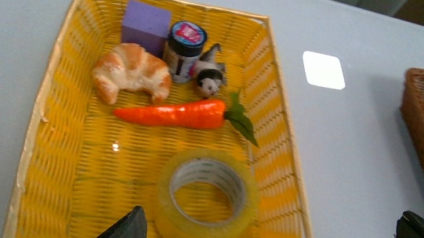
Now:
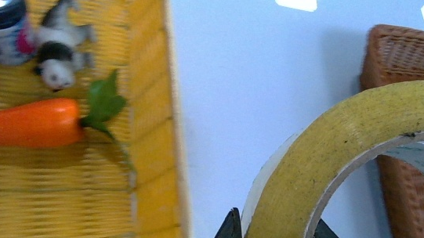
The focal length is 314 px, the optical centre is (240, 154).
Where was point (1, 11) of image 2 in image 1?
[195, 47]
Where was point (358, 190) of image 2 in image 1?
[409, 185]
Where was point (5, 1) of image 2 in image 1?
[198, 42]
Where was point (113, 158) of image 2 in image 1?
[239, 143]
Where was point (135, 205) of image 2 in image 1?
[254, 172]
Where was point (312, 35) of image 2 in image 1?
[361, 79]
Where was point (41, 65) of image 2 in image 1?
[201, 81]
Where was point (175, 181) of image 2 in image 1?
[289, 147]
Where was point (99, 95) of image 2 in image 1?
[232, 101]
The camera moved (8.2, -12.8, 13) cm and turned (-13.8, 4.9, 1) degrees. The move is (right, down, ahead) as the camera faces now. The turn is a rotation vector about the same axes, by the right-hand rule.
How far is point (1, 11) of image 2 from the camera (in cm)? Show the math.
In image 1: (195, 47)
Lens distortion: small
Without the rotation = (195, 47) rotated by (13.8, -4.9, -1) degrees = (157, -49)
Disparity in x = 157 − 1 = 156 px
Pixels from centre = 157 − 240 = -83 px
Depth = (focal length × move right − pixels from centre × move ahead) ÷ disparity = (314 × 8.2 − (-83) × 13) ÷ 156 = (2574.8 − (-1079)) ÷ 156 = 3653.8 ÷ 156 = 23.4 cm
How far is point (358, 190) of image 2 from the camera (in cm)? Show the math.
In image 1: (409, 185)
Lens distortion: small
Without the rotation = (409, 185) rotated by (13.8, -4.9, -1) degrees = (377, 107)
Disparity in y = 107 − 190 = -83 px
Pixels from centre = 107 − 154 = -47 px
Depth = (focal length × move down − pixels from centre × move ahead) ÷ disparity = (314 × (-12.8) − (-47) × 13) ÷ (-83) = (-4019.2 − (-611)) ÷ (-83) = -3408.2 ÷ (-83) = 41.1 cm
